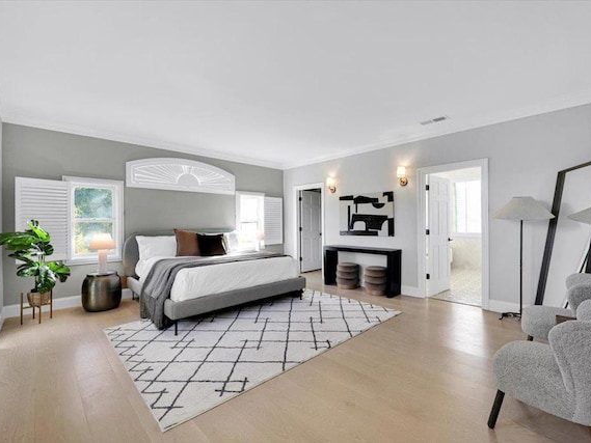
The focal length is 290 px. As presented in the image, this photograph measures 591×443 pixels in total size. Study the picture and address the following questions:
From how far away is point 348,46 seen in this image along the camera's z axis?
91.6 inches

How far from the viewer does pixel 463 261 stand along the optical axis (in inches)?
272

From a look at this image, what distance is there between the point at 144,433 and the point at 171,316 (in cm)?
150

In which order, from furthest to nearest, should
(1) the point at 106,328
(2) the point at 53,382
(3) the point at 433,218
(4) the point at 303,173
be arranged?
(4) the point at 303,173 → (3) the point at 433,218 → (1) the point at 106,328 → (2) the point at 53,382

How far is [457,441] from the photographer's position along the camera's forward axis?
62.4 inches

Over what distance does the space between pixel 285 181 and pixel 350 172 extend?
1952 mm

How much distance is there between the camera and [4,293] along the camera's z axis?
3825mm

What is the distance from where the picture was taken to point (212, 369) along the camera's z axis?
7.97 feet

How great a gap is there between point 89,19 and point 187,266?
92.7 inches

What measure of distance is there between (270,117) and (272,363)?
9.78ft

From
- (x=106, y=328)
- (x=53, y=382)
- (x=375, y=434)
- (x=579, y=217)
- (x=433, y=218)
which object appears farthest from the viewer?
(x=433, y=218)

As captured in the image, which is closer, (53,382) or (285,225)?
(53,382)

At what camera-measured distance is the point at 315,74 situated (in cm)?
277

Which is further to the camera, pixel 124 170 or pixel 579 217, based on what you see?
pixel 124 170

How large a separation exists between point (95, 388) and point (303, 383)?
5.04 ft

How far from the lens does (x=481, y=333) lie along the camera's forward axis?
307 centimetres

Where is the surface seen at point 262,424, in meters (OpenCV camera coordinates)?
(-0.20, 1.23, 1.77)

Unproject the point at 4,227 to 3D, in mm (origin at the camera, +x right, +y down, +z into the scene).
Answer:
(-3668, 77, 3814)

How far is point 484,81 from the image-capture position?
2.88 m

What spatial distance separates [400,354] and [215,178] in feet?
15.0

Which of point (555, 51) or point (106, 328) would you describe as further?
point (106, 328)

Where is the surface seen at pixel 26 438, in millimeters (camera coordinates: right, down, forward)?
(-1517, 1227, 1702)

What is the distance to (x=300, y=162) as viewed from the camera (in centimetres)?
655
